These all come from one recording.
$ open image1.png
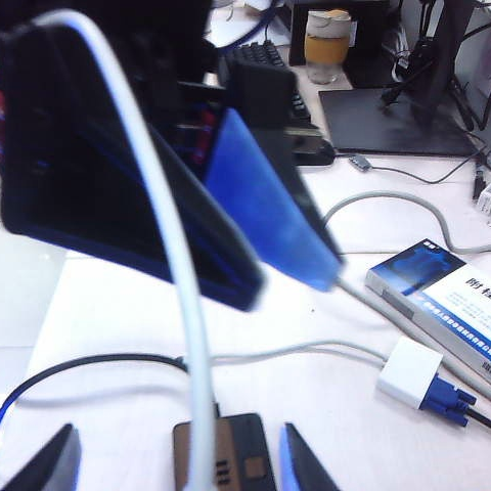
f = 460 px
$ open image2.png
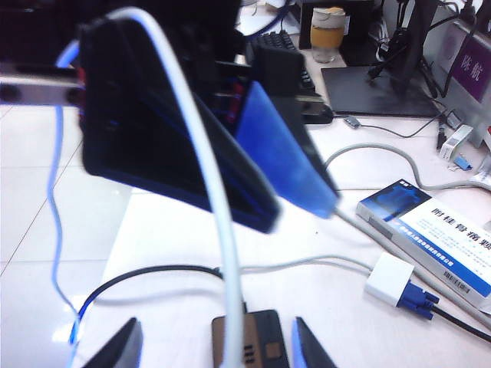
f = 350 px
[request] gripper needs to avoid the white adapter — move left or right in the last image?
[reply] Left
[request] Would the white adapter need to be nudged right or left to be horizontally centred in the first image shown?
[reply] Left
